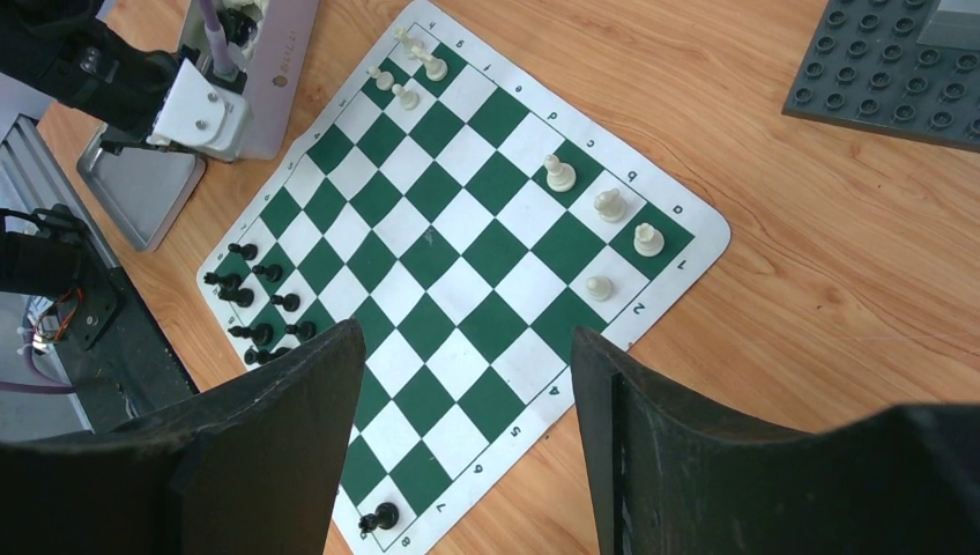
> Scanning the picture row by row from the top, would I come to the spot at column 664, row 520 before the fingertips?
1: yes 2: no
2
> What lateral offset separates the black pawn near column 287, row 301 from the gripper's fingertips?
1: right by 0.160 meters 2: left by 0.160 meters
2
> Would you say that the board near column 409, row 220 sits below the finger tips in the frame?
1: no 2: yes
1
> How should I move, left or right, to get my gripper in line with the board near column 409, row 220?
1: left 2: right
1
